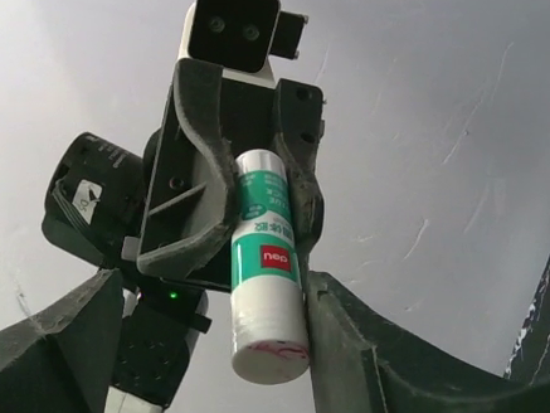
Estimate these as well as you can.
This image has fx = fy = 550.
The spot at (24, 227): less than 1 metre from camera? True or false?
True
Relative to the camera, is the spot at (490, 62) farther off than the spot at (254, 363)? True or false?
True
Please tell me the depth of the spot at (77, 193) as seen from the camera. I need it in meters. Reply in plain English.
From where the picture was taken, the spot at (77, 193) is about 0.305 metres away.
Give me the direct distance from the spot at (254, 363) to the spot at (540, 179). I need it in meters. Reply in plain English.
The spot at (254, 363) and the spot at (540, 179) are 0.667 metres apart.
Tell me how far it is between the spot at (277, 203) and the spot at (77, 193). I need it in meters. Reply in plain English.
The actual distance between the spot at (277, 203) and the spot at (77, 193) is close to 0.180 metres.
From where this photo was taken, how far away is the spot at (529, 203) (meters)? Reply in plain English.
Seen from the camera, the spot at (529, 203) lies at a depth of 0.710 metres.
